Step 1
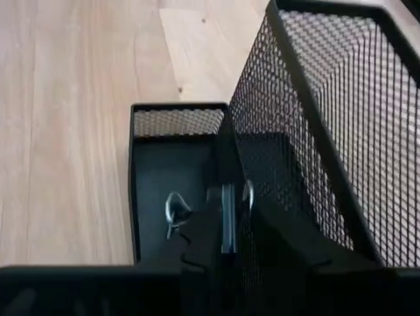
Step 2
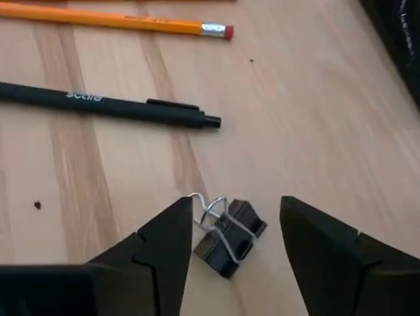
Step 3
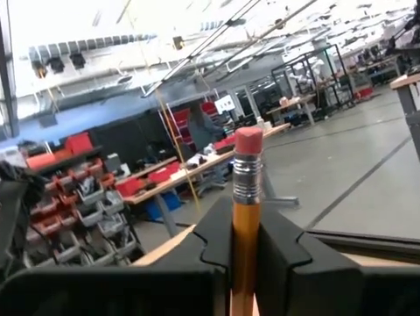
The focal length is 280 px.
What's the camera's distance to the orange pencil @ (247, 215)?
Approximately 7.5cm
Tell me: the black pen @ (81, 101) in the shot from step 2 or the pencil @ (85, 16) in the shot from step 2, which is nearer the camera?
The black pen
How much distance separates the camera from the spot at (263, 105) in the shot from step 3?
Approximately 490.7cm
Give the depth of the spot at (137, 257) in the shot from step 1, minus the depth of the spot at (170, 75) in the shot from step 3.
-459.2cm
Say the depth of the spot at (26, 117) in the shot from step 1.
Approximately 16.9cm
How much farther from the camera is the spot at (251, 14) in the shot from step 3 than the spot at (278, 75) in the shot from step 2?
458.9cm
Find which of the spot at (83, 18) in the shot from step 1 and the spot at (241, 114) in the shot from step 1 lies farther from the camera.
The spot at (83, 18) in the shot from step 1
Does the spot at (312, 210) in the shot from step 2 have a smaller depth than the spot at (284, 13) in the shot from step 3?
Yes
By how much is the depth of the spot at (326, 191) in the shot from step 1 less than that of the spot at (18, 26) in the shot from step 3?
292.9cm
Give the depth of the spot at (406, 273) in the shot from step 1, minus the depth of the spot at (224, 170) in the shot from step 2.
-11.8cm
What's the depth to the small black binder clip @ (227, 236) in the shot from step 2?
Approximately 12.8cm
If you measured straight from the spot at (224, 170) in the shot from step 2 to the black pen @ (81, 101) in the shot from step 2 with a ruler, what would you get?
Approximately 8.5cm
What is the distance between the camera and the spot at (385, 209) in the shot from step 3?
Approximately 189.8cm
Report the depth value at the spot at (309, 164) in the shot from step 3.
Approximately 342.6cm
